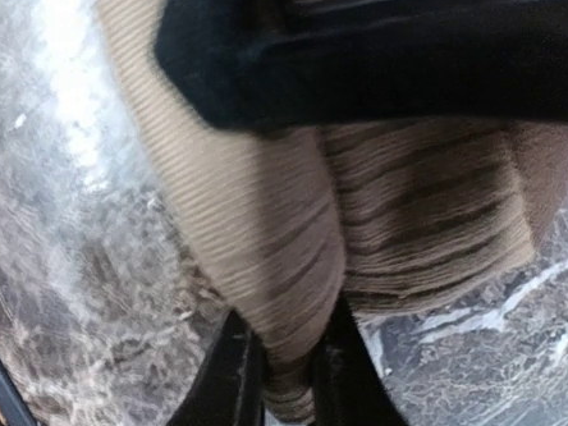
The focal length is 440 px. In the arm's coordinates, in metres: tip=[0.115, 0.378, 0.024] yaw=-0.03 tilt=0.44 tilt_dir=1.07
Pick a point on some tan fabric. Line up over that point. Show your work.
Tan fabric: pixel (418, 207)
Spot straight below the gripper: (288, 306)
Offset right in the picture ≈ 0.023 m
Offset up in the picture ≈ 0.020 m
Picture right, in the arm's axes = (cos(yaw), sin(yaw)) = (cos(-0.03), sin(-0.03)) = (1.000, -0.030)
Picture up, in the arm's axes = (-sin(yaw), cos(yaw)) = (0.030, 1.000)
Move = offset right · picture right + offset up · picture up = 0.023 · (1.000, -0.030) + 0.020 · (0.030, 1.000) = (0.024, 0.019) m
Goal = tip + move = (0.115, 0.378) + (0.024, 0.019) = (0.139, 0.397) m
Distance to move = √(0.024² + 0.019²) = 0.031 m
Lined up before the move (within 0.02 m)? 0.031 ≥ 0.02, so no
